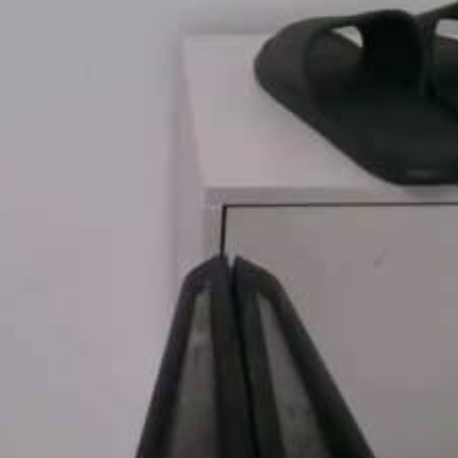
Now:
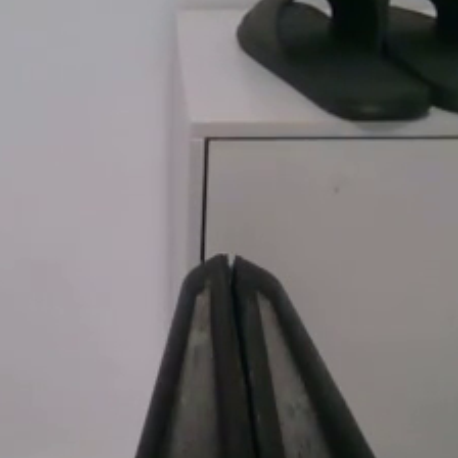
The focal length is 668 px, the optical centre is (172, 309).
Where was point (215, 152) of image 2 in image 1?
[234, 219]
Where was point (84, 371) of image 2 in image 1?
[81, 419]
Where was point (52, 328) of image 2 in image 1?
[46, 375]
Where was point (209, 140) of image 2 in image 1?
[227, 207]
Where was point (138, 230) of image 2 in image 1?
[140, 272]
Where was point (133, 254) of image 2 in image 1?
[135, 298]
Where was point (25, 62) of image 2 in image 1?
[15, 91]
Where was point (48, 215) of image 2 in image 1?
[40, 257]
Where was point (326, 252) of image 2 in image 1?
[362, 331]
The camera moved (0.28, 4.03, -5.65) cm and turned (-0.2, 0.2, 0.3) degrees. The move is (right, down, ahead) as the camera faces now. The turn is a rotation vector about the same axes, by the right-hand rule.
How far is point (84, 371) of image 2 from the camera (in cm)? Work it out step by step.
In image 1: (81, 419)
Lens distortion: small
Corrected for the turn = (81, 419) rotated by (0.2, -0.2, -0.3) degrees = (79, 417)
Shift in y = 417 - 371 = 46 px
Pixels from centre = 417 - 309 = 108 px
Depth = (focal length · move down - pixels from centre · move ahead) / shift = (668 · 4.03 - 108 · (-5.65)) / 46 = (2692.04 - (-610.2)) / 46 = 3302.24 / 46 = 71.8 cm
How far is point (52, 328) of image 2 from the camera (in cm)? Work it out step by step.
In image 1: (46, 375)
Lens distortion: small
Corrected for the turn = (46, 375) rotated by (0.2, -0.2, -0.3) degrees = (44, 373)
Shift in y = 373 - 328 = 45 px
Pixels from centre = 373 - 309 = 64 px
Depth = (focal length · move down - pixels from centre · move ahead) / shift = (668 · 4.03 - 64 · (-5.65)) / 45 = (2692.04 - (-361.6)) / 45 = 3053.64 / 45 = 67.9 cm
